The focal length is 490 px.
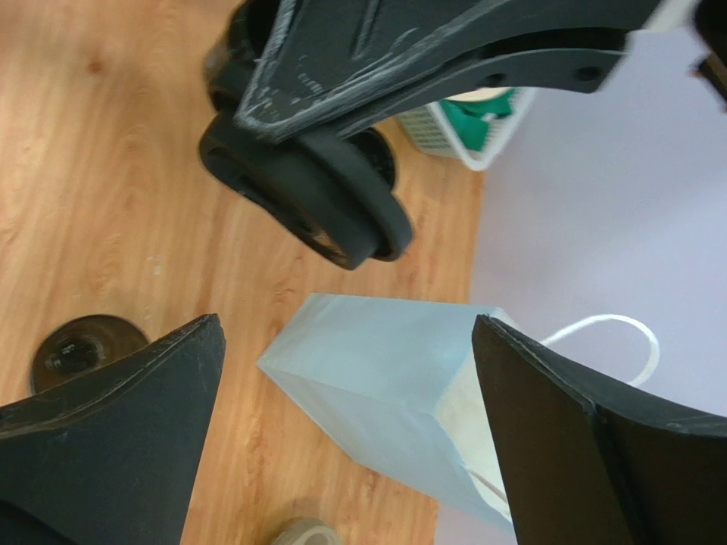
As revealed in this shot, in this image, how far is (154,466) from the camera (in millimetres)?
98

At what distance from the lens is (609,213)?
65.5cm

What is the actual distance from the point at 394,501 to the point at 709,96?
666 mm

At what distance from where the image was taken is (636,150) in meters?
0.65

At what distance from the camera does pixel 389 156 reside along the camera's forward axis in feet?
1.92

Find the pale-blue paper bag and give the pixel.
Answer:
(406, 392)

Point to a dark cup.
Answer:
(87, 350)

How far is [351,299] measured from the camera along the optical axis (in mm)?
537

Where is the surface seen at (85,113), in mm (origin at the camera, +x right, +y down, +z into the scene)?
(-258, -148, 443)

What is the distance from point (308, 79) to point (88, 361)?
404mm

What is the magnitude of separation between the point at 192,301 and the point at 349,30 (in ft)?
1.40

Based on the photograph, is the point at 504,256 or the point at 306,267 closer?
the point at 306,267

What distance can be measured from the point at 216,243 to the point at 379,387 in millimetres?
247

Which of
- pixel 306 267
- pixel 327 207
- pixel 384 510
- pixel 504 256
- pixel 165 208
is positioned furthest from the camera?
pixel 504 256

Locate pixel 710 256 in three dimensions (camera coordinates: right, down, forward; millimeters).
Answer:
(393, -18, 558)

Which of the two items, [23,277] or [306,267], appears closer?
[23,277]

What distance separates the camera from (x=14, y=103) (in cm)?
40.7

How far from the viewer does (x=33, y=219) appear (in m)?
0.42

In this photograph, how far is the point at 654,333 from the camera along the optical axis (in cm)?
58.6

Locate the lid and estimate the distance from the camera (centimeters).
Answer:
(310, 199), 13.8 centimeters
